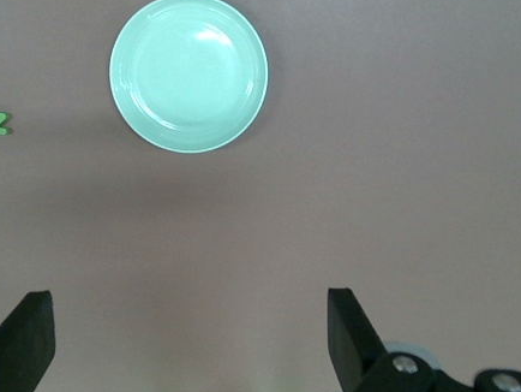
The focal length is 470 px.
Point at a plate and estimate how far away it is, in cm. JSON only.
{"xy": [187, 65], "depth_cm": 60.2}
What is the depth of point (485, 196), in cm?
61.8
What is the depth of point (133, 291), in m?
0.66
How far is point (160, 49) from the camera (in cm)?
59.9
